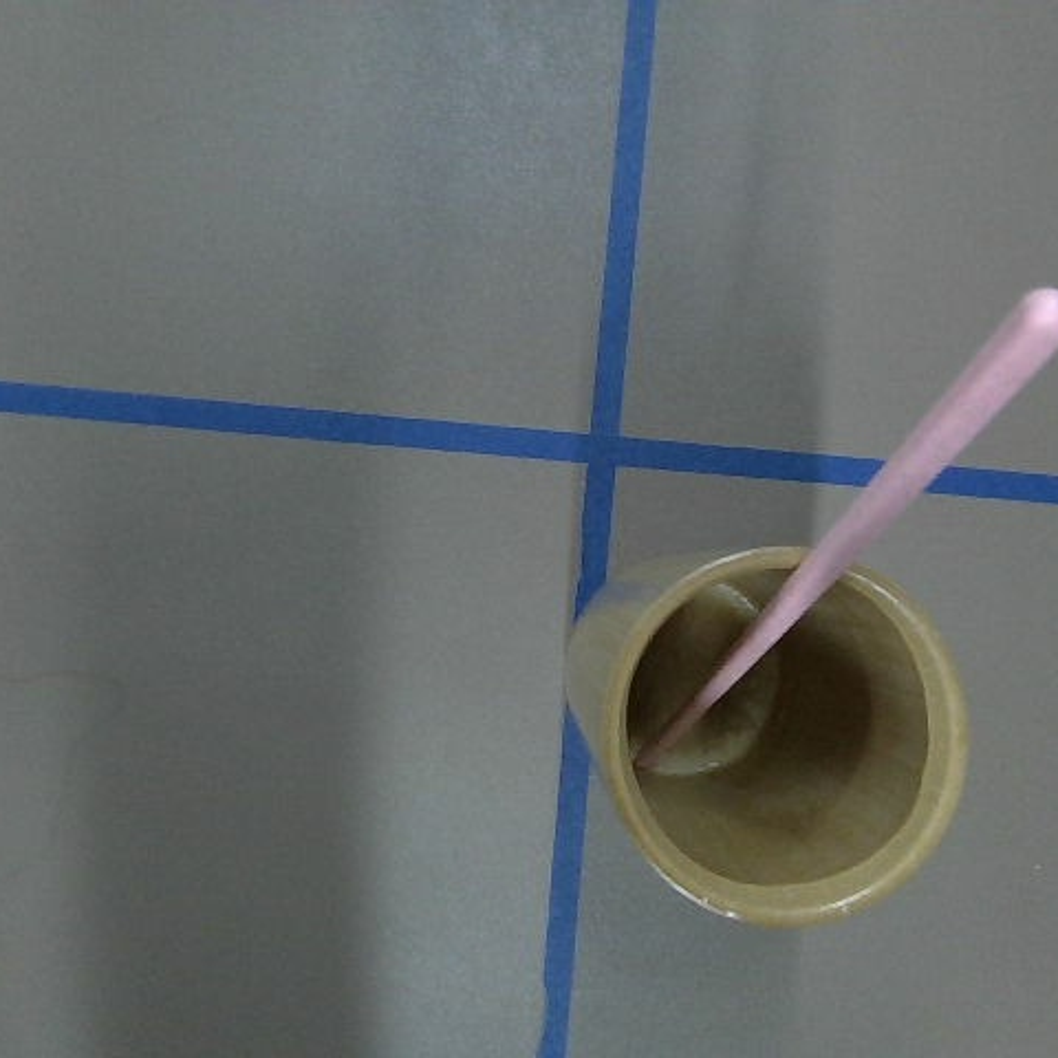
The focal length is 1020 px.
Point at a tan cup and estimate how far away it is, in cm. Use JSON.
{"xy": [805, 799], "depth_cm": 28.6}
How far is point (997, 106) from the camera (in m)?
0.361
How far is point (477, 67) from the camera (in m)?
0.349
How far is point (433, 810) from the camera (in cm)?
34.6
